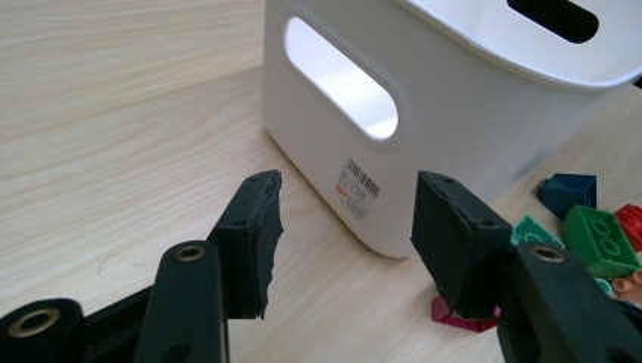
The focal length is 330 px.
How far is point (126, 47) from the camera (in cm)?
29.8
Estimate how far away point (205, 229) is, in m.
0.20
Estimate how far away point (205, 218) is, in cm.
20.9
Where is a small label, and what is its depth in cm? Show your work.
Position in the image: (358, 188)
Edge pixels: (341, 175), (372, 206)
Apparent size = sqrt((372 - 341)^2 + (206 - 175)^2) = 44 px
True size ≈ 2.5 cm
Depth = focal length * true size / apparent size = 330 * 2.5 / 44 = 18.8 cm
